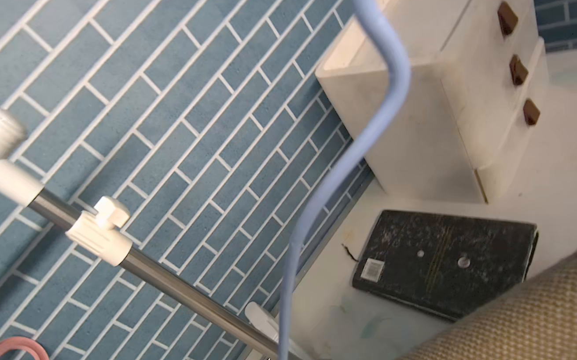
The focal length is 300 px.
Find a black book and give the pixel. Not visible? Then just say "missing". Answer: x=443, y=263
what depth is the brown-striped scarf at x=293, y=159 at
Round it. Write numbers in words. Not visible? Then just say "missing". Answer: missing
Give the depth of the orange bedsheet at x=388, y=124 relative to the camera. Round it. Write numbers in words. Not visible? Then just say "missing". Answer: missing
